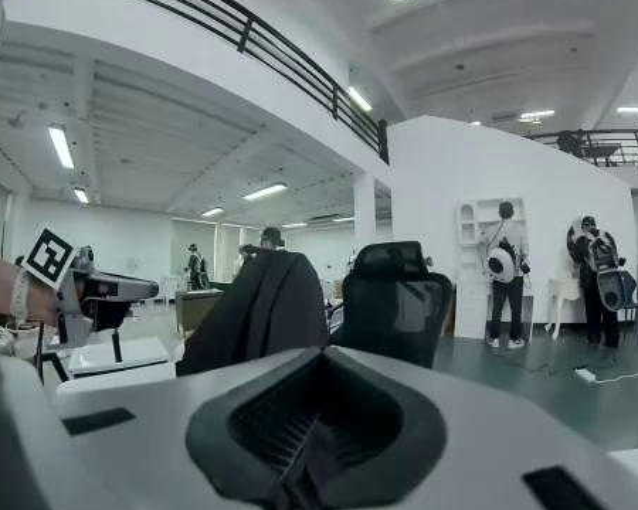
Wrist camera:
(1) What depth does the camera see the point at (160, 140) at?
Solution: 87.6 in
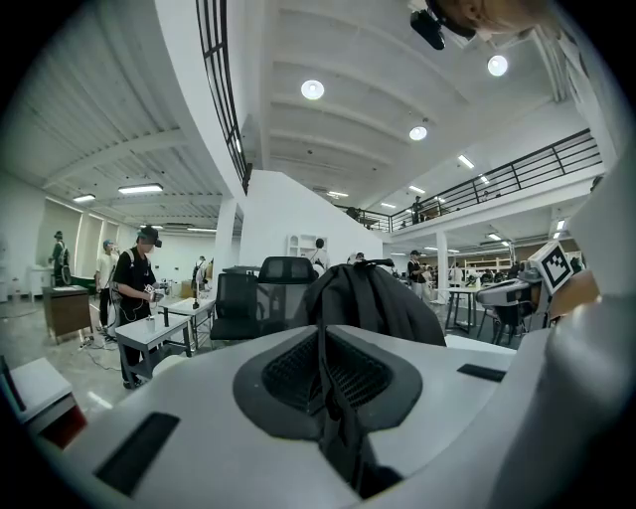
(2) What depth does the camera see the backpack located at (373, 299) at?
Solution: 9.4 in
